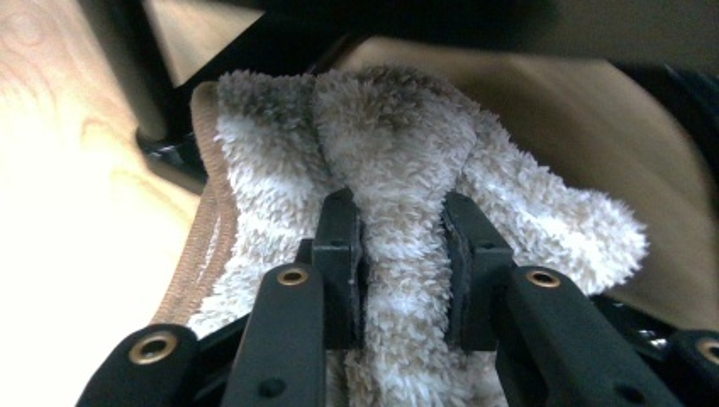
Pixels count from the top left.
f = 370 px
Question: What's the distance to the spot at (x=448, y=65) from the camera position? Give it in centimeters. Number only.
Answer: 19.3

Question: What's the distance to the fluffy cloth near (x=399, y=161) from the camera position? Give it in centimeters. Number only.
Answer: 10.0

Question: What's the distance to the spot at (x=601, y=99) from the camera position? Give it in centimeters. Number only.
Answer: 19.8

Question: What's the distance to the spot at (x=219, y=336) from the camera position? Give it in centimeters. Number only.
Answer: 6.5

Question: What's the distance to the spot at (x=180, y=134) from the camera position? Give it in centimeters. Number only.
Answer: 13.8

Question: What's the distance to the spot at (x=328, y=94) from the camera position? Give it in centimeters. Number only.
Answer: 12.0

